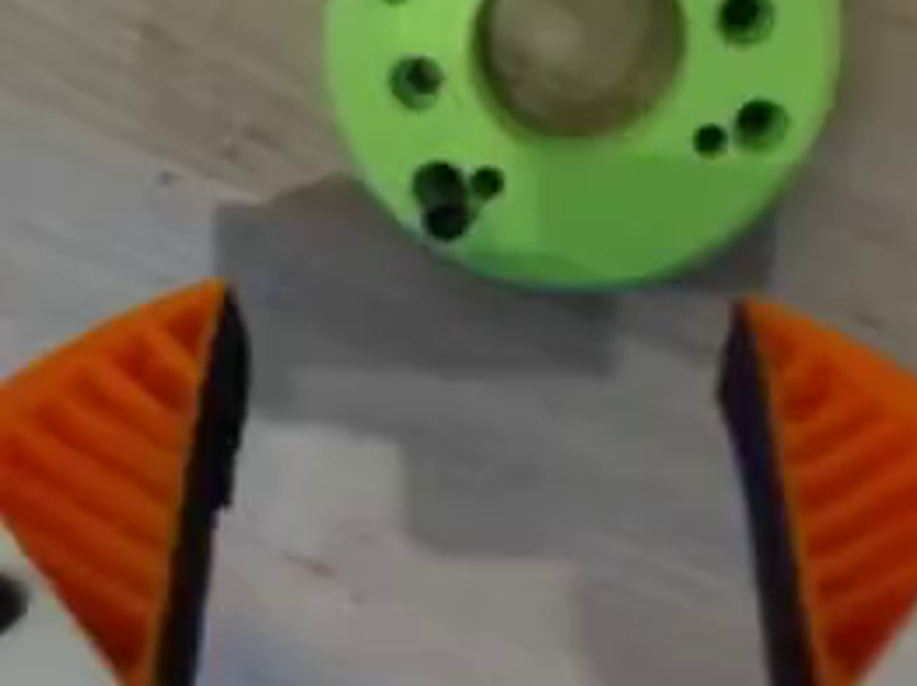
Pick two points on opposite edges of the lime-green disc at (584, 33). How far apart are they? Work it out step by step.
True size ~ 8.8 cm
Opposite edges: (327, 33), (838, 33)
Size in the image = 838 - 327 = 511 px
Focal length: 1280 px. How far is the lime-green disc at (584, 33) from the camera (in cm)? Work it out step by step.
Depth = focal length * true size / size in the image = 1280 * 8.8 / 511 = 22.0 cm
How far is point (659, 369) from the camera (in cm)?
25.7
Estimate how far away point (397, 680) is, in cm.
28.1
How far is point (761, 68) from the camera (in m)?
0.220
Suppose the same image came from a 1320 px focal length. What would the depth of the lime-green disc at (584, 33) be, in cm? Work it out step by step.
Depth = focal length * true size / size in the image = 1320 * 8.8 / 511 = 22.7 cm
